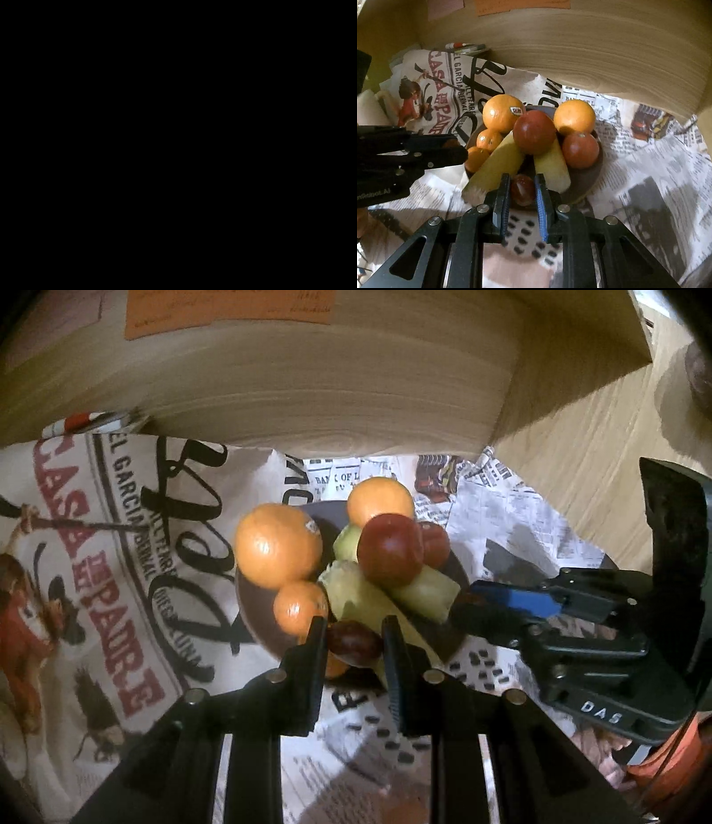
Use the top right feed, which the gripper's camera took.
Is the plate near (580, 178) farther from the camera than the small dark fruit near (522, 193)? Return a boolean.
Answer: True
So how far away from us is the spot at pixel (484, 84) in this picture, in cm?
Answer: Roughly 27.0 cm
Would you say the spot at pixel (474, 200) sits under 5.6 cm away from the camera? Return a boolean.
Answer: False
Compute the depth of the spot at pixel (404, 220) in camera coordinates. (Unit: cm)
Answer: Roughly 13.8 cm
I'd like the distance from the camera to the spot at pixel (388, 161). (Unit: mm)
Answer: Roughly 69 mm
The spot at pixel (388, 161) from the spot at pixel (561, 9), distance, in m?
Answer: Roughly 0.321 m
